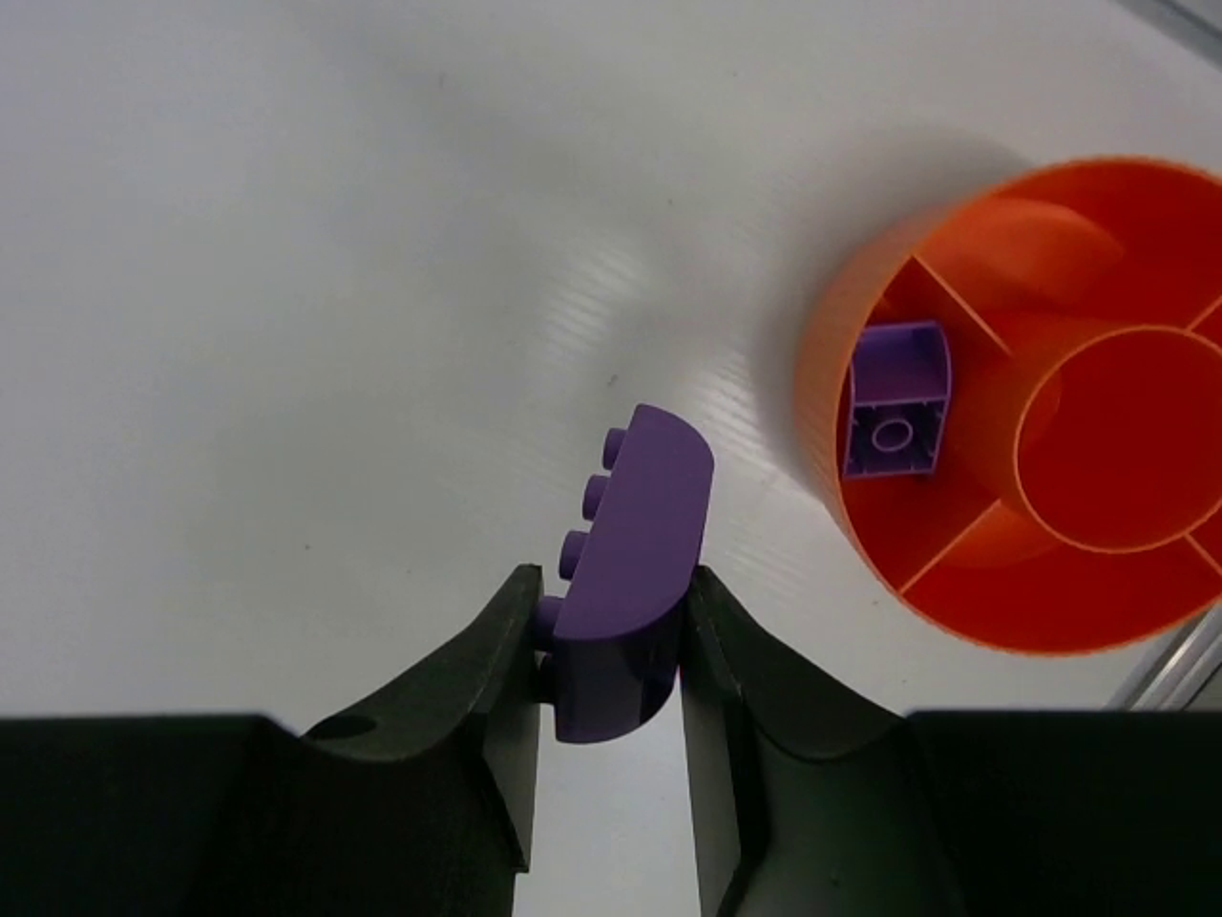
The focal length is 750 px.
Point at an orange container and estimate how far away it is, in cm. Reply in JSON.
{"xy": [1062, 530], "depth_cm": 21.2}
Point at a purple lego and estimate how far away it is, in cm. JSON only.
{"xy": [902, 362], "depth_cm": 23.9}
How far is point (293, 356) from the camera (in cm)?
31.6
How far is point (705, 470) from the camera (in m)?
0.15
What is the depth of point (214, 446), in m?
0.33
